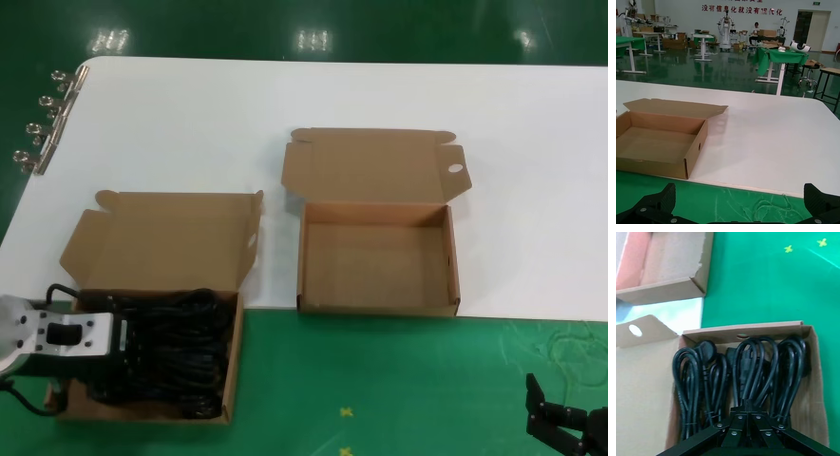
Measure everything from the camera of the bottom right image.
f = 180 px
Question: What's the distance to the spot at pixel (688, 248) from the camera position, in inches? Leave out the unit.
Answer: 14.8

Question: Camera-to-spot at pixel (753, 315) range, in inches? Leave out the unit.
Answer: 11.5

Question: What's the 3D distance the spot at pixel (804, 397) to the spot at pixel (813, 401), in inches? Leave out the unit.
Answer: 0.8

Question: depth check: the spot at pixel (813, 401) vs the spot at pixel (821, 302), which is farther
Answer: spot at pixel (821, 302)

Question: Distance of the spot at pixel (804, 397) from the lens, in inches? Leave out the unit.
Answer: 9.0

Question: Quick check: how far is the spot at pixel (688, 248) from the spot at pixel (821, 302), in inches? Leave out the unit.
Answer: 11.1

